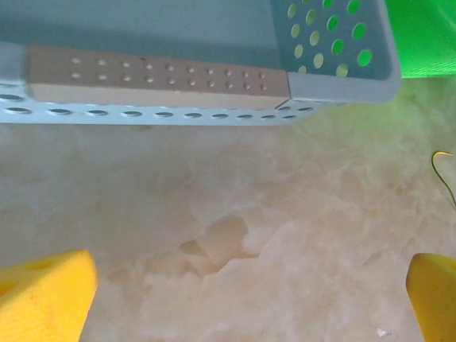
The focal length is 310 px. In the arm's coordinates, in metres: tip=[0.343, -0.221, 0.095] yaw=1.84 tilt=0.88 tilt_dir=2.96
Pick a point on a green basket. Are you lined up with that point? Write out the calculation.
Green basket: pixel (447, 4)
Spot straight below the gripper: (179, 260)
Error right in the image ≈ 0.096 m
Error up in the image ≈ 0.121 m
Image right, in the arm's axes = (cos(yaw), sin(yaw)) = (cos(1.84), sin(1.84)) = (-0.266, 0.964)
Image up, in the arm's axes = (-sin(yaw), cos(yaw)) = (-0.964, -0.266)
Move = error right × image right + error up × image up = 0.096 × (-0.266, 0.964) + 0.121 × (-0.964, -0.266) = (-0.142, 0.060) m
Goal = tip + move = (0.343, -0.221) + (-0.142, 0.060) = (0.201, -0.161) m
Distance to move = √((-0.142)² + 0.060²) = 0.154 m
Lined up (within 0.02 m)? 0.154 ≥ 0.02, so no
